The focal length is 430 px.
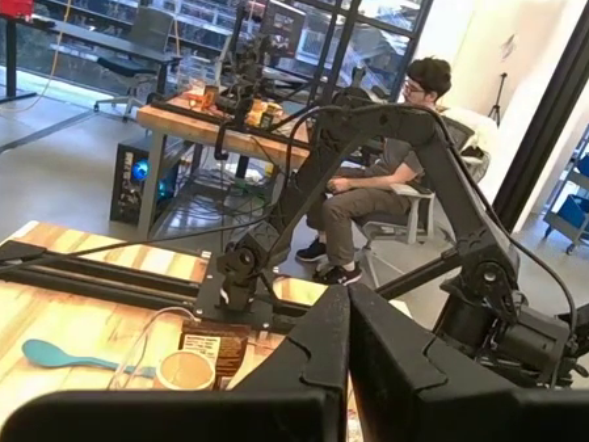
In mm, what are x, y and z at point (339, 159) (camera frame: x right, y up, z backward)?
(58, 79, -547)

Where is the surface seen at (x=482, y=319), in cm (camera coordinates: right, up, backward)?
(22.5, -11.8, -49.7)

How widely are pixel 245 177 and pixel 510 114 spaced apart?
7.744 ft

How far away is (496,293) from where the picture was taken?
0.48m

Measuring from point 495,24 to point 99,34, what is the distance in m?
3.34

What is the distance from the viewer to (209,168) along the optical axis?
3.28m

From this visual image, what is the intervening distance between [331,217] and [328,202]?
0.250 ft

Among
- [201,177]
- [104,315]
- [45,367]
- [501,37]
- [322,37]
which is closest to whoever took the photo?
[45,367]

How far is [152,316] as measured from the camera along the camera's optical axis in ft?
2.12

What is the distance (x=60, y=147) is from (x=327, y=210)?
235.2 centimetres

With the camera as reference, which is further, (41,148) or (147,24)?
(147,24)

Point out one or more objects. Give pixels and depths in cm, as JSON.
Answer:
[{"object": "table", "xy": [181, 126], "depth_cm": 176.8}]

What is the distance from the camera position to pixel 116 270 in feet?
2.34

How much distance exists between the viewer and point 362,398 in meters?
0.09

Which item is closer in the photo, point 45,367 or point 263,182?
point 45,367

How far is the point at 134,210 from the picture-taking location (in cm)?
248.4

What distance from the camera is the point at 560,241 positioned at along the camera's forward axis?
4.33 metres

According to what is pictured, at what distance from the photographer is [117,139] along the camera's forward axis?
12.608ft
